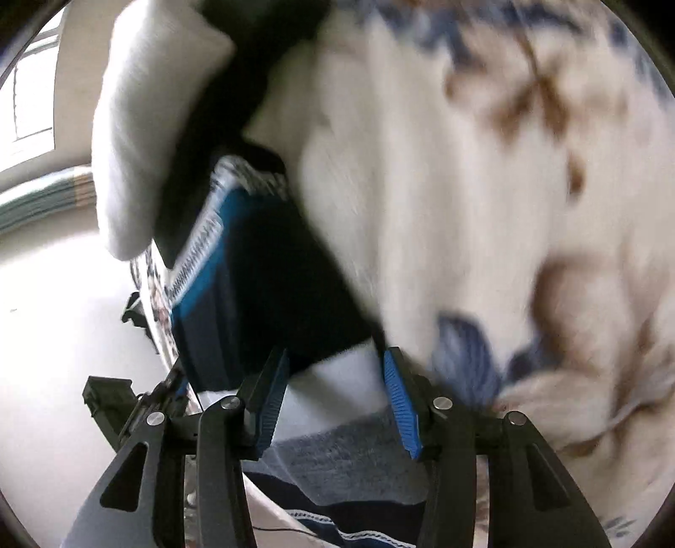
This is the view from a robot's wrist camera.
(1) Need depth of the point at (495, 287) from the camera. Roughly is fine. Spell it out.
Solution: eleven centimetres
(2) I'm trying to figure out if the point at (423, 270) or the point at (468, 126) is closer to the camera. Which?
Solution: the point at (468, 126)
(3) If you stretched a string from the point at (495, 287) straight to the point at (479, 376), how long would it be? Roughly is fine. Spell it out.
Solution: five centimetres
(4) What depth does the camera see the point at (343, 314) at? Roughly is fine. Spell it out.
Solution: fifteen centimetres
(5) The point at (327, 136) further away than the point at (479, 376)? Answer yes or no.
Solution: yes
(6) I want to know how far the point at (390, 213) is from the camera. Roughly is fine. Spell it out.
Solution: thirteen centimetres
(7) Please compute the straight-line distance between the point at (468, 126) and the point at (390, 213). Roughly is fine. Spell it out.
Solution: six centimetres
